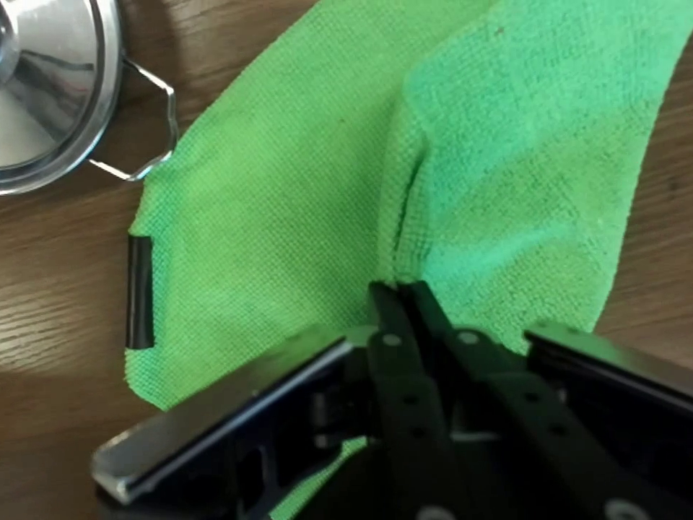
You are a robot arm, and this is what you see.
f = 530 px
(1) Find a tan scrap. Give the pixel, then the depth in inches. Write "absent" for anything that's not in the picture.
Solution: absent
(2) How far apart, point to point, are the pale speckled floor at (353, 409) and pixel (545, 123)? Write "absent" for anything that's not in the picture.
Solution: absent
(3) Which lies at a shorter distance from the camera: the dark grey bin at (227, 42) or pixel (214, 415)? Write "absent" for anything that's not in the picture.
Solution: absent
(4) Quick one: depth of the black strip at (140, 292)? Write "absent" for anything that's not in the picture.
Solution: Approx. 8.4 in
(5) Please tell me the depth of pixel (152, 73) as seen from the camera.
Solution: Approx. 7.9 in
